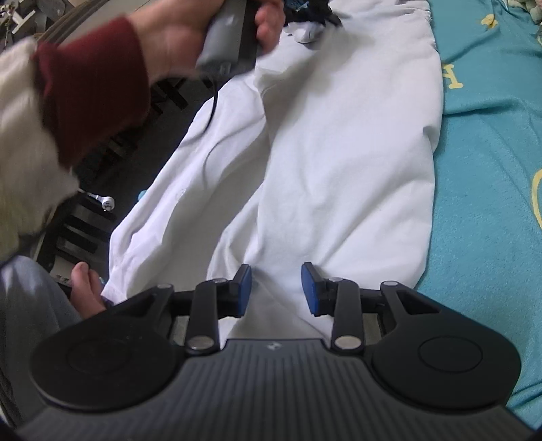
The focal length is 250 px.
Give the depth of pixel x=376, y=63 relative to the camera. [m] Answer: 0.225 m
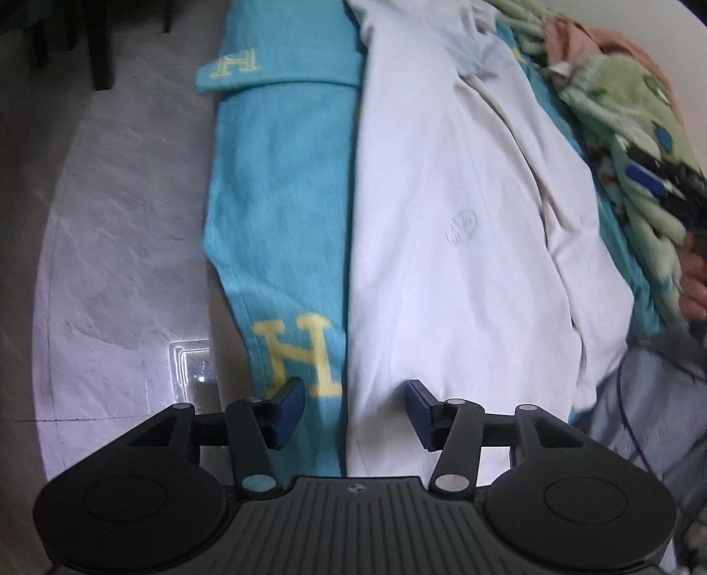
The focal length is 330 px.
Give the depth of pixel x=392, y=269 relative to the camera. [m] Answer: 0.179 m
